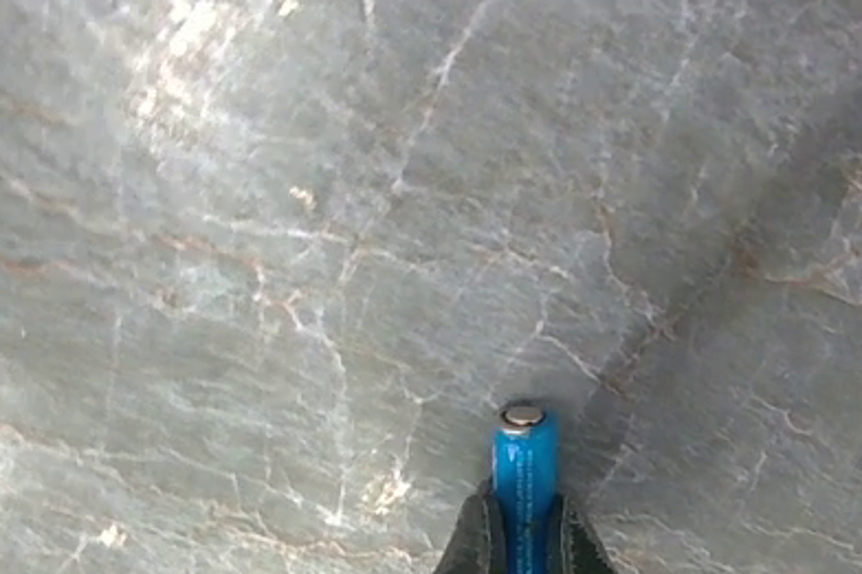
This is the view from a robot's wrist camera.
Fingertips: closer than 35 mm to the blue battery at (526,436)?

Yes

